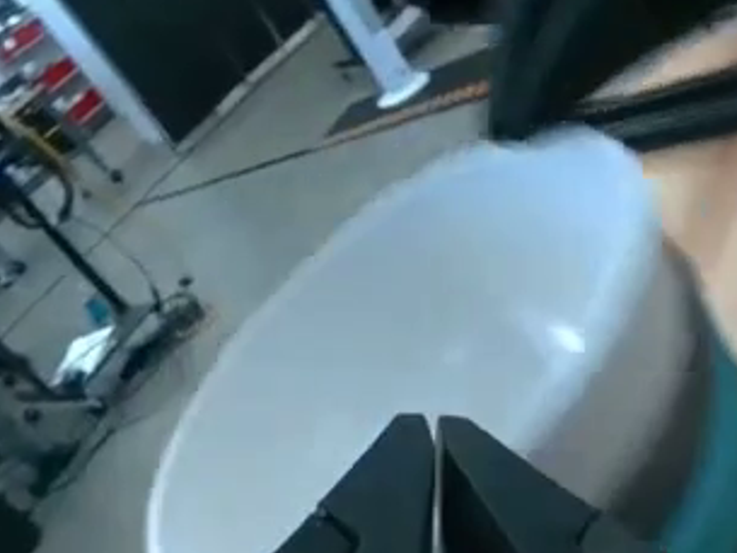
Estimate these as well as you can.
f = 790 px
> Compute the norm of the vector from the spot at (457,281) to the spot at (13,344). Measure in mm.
About 4141 mm
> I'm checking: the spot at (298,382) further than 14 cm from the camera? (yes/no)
Yes
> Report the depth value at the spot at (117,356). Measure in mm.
About 3250 mm
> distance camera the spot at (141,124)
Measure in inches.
About 211.5 in
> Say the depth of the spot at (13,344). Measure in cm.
About 392.0 cm
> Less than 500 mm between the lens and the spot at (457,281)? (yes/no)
Yes
